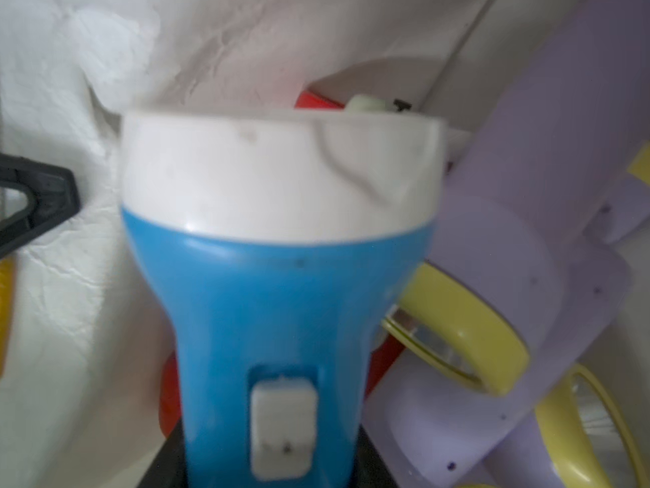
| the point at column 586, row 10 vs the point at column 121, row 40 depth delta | 2.7 cm |
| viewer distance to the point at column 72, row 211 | 10.6 cm |
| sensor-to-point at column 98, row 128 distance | 10.9 cm |
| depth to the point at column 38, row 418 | 10.0 cm |
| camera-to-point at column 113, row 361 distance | 11.4 cm |
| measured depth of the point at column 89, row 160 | 10.9 cm |
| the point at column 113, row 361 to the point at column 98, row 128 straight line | 8.0 cm |
